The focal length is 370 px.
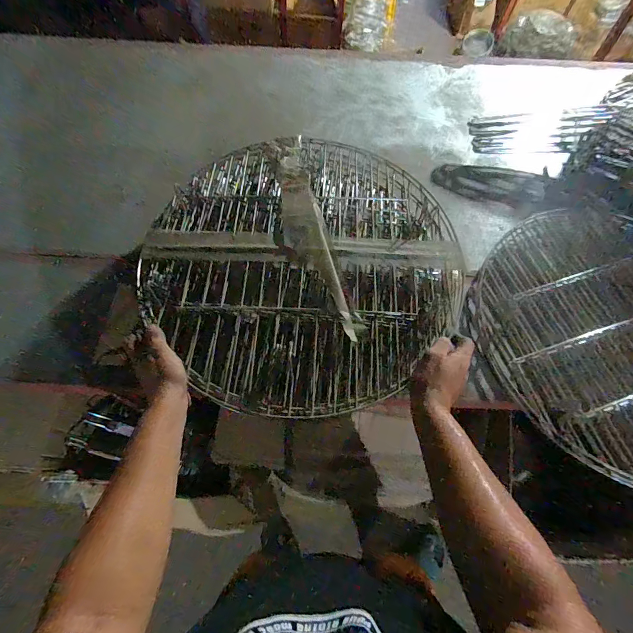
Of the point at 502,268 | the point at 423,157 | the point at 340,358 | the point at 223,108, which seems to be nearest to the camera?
the point at 340,358

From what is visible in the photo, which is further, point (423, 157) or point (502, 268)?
point (423, 157)

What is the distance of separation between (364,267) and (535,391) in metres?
0.35

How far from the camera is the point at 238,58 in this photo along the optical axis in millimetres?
1139

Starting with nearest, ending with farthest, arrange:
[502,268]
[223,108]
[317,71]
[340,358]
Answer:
[340,358]
[502,268]
[223,108]
[317,71]

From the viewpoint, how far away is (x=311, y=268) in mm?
576

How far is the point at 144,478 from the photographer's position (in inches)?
15.97

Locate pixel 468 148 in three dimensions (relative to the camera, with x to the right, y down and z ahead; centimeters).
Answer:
(36.7, -40.6, 88.4)

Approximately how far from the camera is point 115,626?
322 mm

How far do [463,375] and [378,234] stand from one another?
269mm

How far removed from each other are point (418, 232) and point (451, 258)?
70mm

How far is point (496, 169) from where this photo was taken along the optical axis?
88.2 centimetres

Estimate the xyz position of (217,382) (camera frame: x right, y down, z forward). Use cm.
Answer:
(-14.1, 9.4, 51.8)

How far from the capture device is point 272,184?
66.6 cm

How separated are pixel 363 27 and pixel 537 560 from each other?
9.397ft

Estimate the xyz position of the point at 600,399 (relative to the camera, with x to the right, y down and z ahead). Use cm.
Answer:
(46.5, 13.6, 59.8)

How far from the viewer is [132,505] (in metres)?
0.39

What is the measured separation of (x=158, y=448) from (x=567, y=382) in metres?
0.64

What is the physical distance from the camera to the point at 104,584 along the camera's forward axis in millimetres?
335

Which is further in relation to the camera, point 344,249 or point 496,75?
point 496,75

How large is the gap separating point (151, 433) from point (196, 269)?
0.27 m

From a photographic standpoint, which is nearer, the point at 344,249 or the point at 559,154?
the point at 344,249

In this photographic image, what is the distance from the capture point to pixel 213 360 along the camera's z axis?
1.751ft
